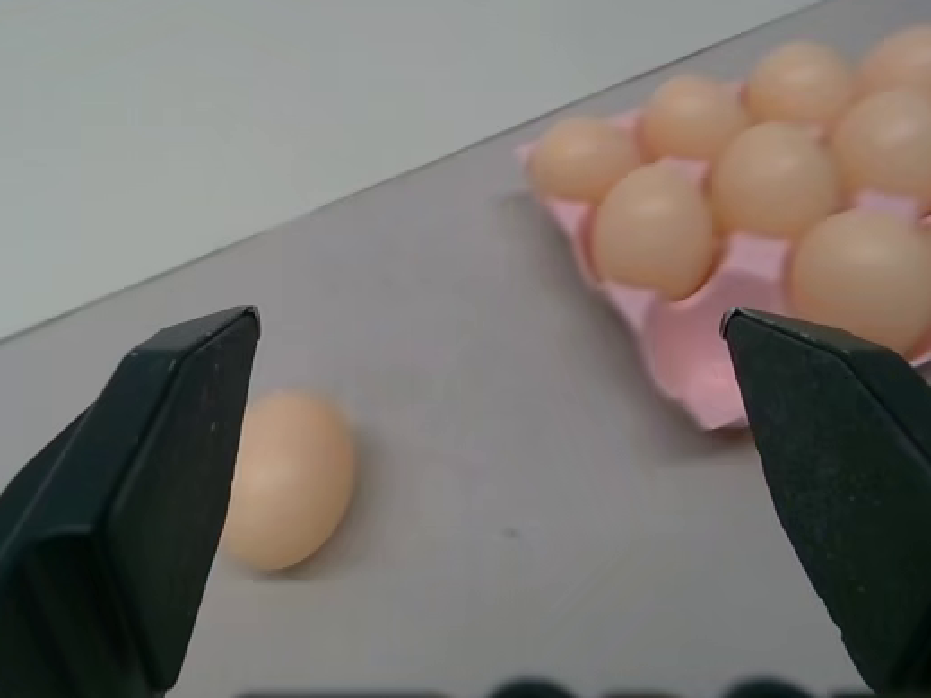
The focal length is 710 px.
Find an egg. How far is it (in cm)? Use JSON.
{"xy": [289, 479], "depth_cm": 17.4}
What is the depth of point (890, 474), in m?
0.069
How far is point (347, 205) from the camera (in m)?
0.293
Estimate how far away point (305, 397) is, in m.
0.196
